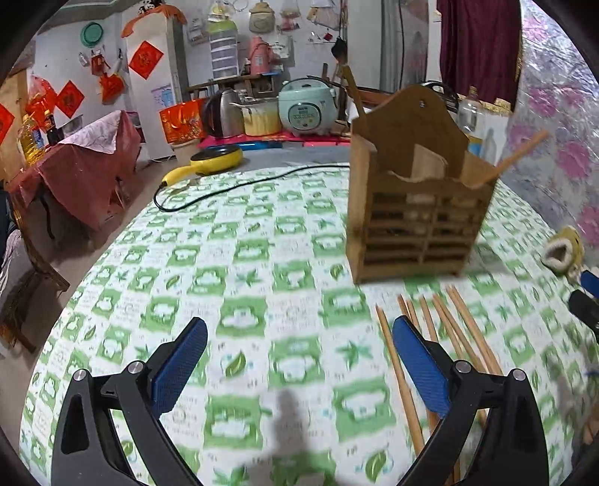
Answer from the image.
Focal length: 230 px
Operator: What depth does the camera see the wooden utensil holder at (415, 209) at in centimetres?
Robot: about 17.8 centimeters
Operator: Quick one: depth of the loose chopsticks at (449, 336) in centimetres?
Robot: about 17.2 centimeters
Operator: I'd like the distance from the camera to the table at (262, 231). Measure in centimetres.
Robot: about 30.2 centimeters
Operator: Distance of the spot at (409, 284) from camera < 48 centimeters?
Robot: yes
